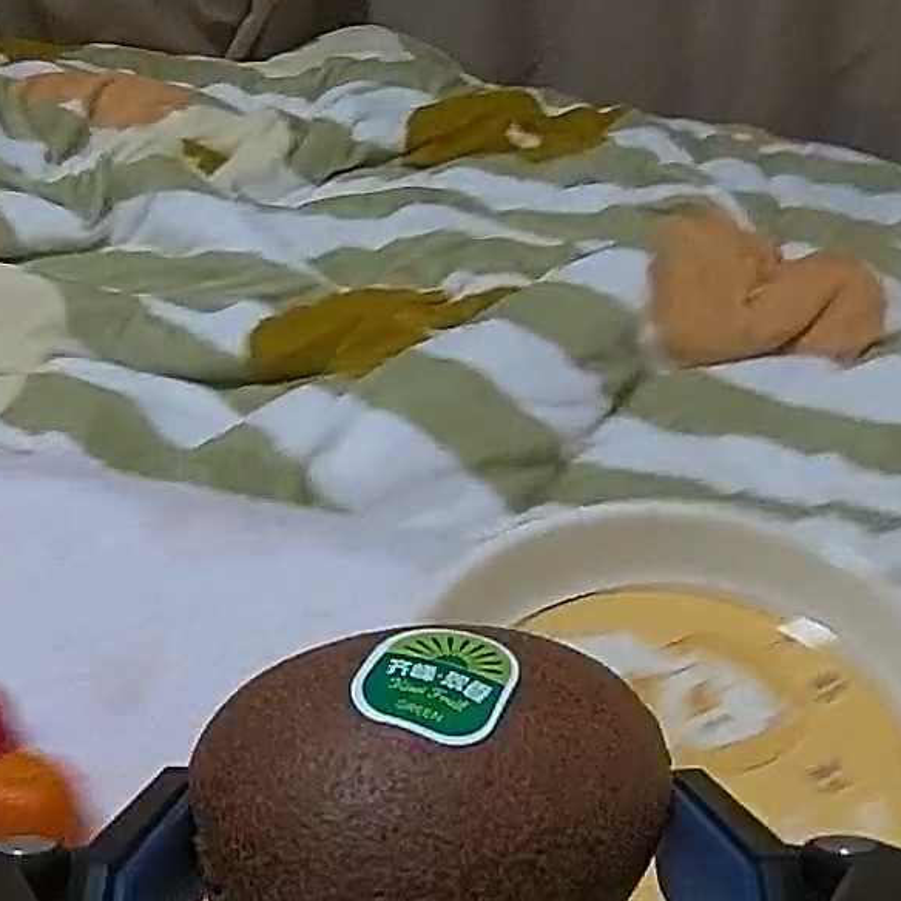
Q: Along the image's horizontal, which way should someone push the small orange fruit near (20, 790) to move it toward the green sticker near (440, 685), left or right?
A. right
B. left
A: A. right
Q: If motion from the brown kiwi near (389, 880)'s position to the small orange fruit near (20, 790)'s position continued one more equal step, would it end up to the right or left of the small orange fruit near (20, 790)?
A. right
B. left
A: B. left
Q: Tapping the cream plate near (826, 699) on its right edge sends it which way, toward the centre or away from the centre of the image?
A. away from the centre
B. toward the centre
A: B. toward the centre
